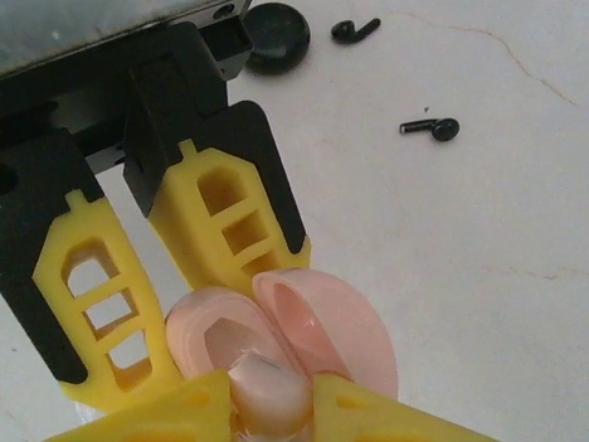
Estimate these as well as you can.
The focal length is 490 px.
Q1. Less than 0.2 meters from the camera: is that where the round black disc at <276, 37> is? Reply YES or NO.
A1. NO.

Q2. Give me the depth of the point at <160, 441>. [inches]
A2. Approximately 2.7 inches.

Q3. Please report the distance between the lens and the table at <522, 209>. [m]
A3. I'd estimate 0.279 meters.

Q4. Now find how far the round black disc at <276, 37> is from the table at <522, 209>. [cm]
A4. Roughly 17.5 centimeters.

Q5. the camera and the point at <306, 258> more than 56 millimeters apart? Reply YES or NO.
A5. YES.

